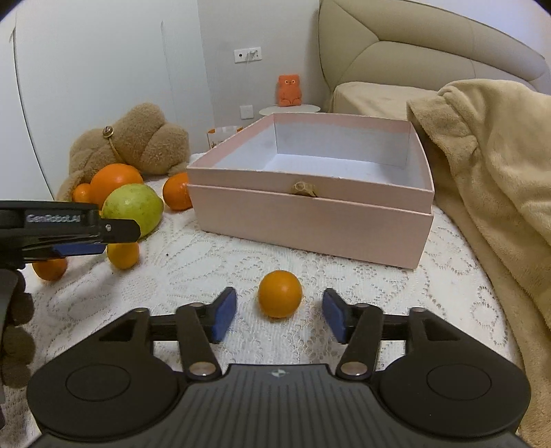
From where the picture was taken, the open pink box at (310, 214) is about 18.6 centimeters away.
Judging by eye, the small orange at (280, 298) is 13.5 centimeters from the camera.
In this photo, of pixel (80, 210) and the beige blanket at (489, 179), the more distant one is the beige blanket at (489, 179).
The distance from the camera to pixel (316, 292) is 17.8 centimeters.
